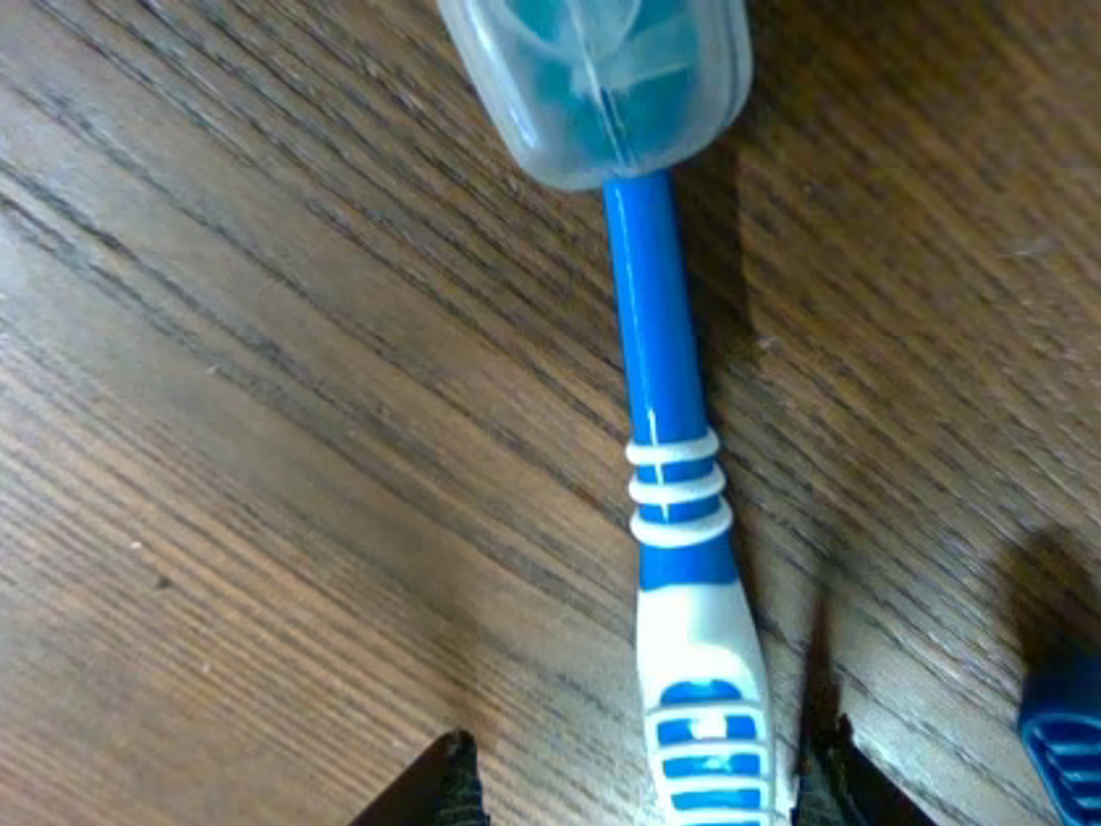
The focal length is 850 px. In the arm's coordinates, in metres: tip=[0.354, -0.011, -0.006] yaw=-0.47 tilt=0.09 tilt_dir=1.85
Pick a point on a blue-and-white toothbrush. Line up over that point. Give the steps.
Blue-and-white toothbrush: at (612, 77)
Going straight down, the gripper lands at: (643, 739)
Offset right in the picture ≈ -0.001 m
Offset up in the picture ≈ 0.071 m
Picture right, in the arm's axes = (cos(yaw), sin(yaw)) = (cos(-0.47), sin(-0.47)) = (0.892, -0.453)
Picture up, in the arm's axes = (-sin(yaw), cos(yaw)) = (0.453, 0.892)
Move = offset right · picture right + offset up · picture up = -0.001 · (0.892, -0.453) + 0.071 · (0.453, 0.892) = (0.031, 0.064) m
Goal = tip + move = (0.354, -0.011) + (0.031, 0.064) = (0.385, 0.053) m
Distance to move = √(0.031² + 0.064²) = 0.071 m
Lined up already (within 0.02 m)? 0.071 ≥ 0.02, so no
